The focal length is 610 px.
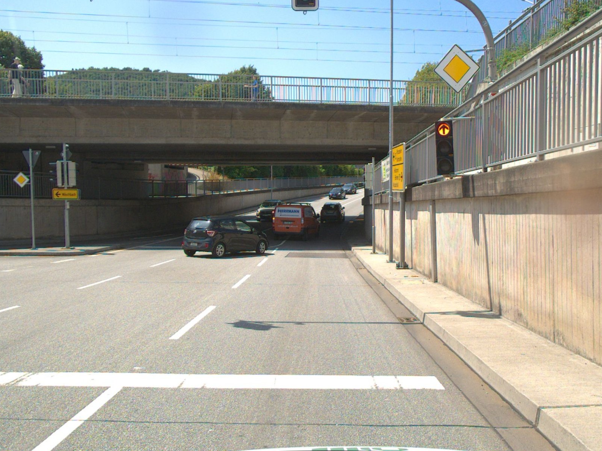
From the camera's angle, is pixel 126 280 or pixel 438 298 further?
pixel 126 280

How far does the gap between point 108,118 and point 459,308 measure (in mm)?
24683

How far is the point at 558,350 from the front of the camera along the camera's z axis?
638 cm

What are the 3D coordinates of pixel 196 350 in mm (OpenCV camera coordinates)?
(-1219, 1395, 7196)

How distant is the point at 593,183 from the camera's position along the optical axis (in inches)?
221

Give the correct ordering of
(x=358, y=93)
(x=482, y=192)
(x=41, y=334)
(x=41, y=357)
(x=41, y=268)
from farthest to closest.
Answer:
(x=358, y=93) > (x=41, y=268) > (x=482, y=192) > (x=41, y=334) > (x=41, y=357)

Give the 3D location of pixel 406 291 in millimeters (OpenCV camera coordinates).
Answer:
(2078, 1244, 11835)

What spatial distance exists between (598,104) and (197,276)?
11.7 m

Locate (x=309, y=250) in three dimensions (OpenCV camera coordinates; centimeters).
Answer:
(36, 105, 2707)

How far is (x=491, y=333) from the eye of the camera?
7.46 metres

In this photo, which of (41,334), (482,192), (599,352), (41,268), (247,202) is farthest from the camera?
(247,202)

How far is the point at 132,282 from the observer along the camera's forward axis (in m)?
14.4

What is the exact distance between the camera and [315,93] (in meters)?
29.2

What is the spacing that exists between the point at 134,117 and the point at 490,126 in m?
23.6

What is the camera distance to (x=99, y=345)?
7.26 metres

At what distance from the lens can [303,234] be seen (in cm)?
3290

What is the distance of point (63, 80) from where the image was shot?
30.6m

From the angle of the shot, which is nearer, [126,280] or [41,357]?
[41,357]

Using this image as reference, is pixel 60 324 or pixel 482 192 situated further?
pixel 482 192

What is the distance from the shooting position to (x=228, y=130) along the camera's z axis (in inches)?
1229

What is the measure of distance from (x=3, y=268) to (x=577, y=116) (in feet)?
54.8

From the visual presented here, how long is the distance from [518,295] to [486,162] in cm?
248

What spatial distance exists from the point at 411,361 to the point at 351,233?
31075 mm
